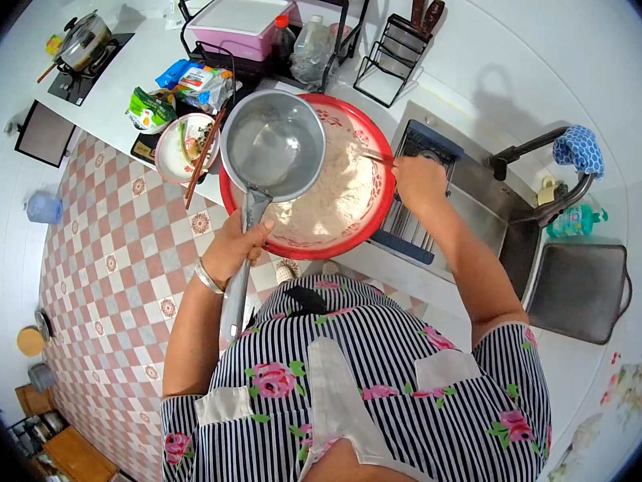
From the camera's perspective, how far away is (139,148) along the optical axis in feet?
1.65

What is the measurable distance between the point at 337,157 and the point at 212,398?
52.5 centimetres

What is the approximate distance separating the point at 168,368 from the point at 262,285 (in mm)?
1039

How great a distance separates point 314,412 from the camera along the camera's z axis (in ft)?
0.63

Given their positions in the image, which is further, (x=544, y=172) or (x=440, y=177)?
(x=544, y=172)

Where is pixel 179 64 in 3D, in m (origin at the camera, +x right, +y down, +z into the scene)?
(-0.389, -0.466, 0.454)

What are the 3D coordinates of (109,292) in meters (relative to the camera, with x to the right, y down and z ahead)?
(-1.604, 0.413, 1.322)

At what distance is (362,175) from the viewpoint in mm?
553

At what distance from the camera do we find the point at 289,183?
1.535ft

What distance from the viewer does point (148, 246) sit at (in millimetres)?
1347

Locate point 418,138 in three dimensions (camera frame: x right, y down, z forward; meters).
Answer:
(0.297, -0.310, 0.666)

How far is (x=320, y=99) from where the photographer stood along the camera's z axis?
1.612ft

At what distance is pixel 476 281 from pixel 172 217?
158.3cm

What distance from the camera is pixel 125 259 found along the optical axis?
131.6 centimetres

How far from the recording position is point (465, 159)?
64.1cm

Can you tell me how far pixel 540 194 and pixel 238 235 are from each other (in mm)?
1001

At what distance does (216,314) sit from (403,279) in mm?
455

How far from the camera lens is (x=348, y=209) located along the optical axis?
0.54 m

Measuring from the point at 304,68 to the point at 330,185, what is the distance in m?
0.31
